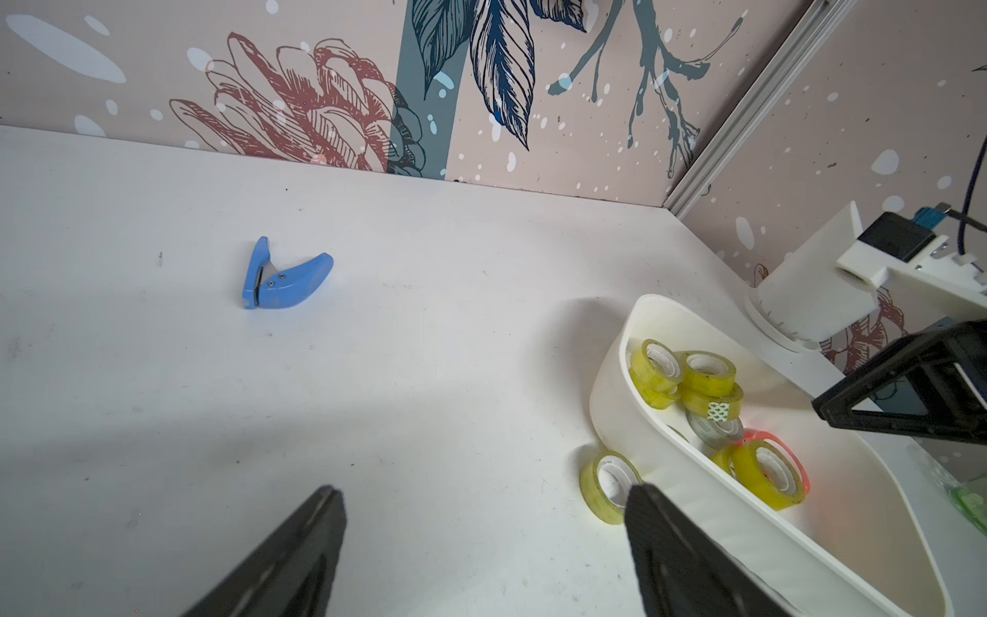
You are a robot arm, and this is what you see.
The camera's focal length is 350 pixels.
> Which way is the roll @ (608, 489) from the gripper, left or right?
Right
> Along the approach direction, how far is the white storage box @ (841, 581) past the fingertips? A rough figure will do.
5 cm
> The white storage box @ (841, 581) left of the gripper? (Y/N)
N
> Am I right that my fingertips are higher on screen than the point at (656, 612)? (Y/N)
Y
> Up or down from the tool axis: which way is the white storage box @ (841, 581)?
Down
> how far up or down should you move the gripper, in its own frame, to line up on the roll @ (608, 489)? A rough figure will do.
14 cm down
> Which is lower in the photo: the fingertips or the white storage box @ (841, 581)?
The white storage box @ (841, 581)
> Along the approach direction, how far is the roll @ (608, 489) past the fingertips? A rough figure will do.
11 cm
